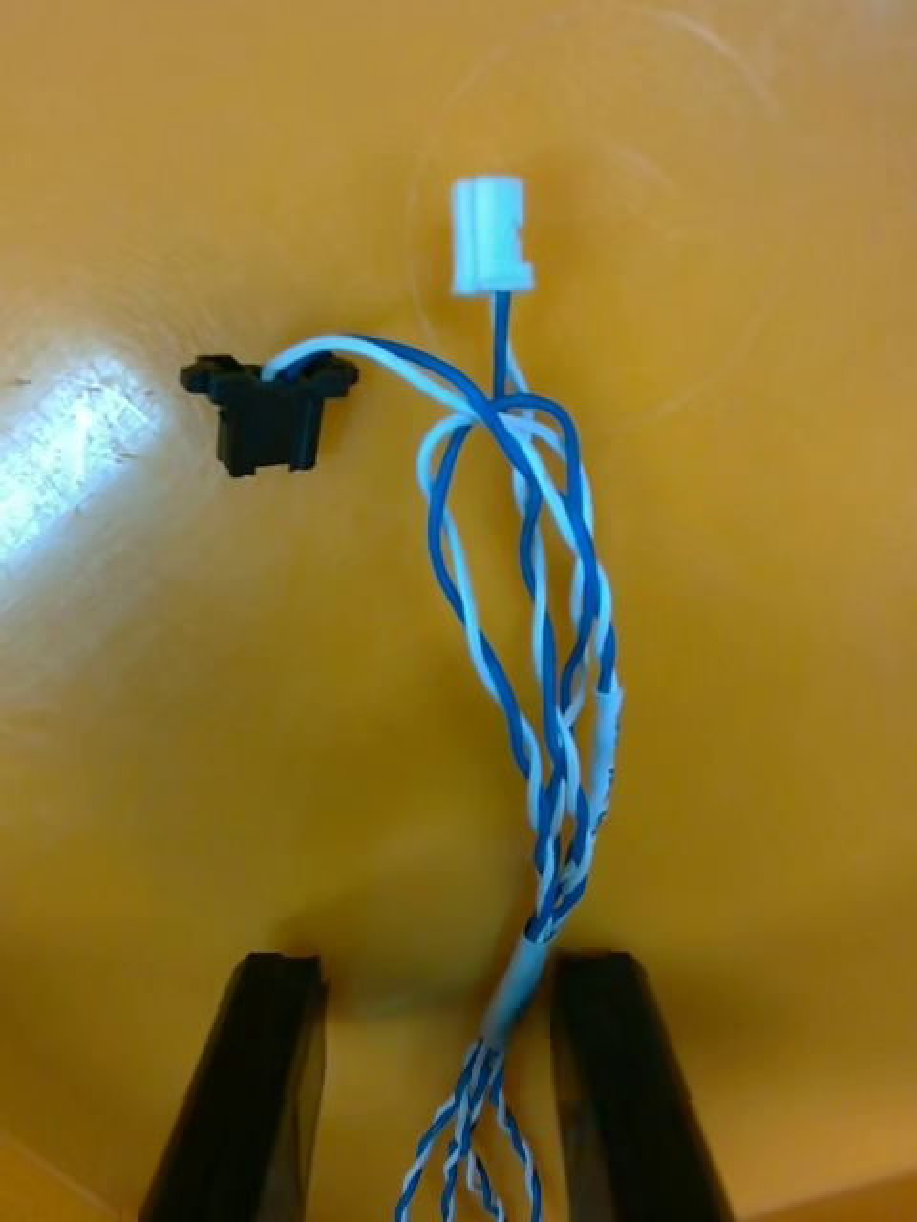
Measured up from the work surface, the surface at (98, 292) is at 0.0cm.
